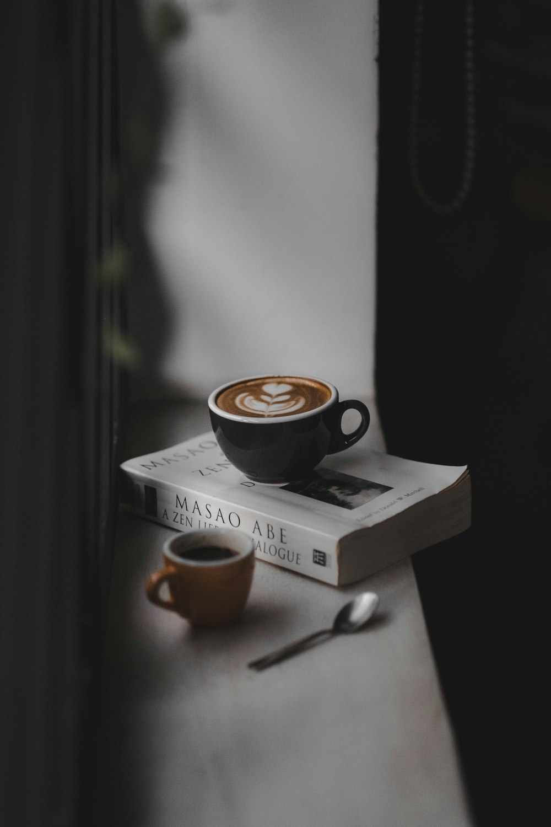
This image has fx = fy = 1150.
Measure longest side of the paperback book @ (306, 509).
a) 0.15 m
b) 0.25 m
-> b
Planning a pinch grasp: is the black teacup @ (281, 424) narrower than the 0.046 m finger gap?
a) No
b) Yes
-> a
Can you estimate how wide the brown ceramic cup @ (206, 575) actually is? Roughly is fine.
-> 0.07 m
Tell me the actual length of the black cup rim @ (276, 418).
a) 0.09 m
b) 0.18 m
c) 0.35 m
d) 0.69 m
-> a
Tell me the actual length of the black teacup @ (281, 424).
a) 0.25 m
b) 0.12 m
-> b
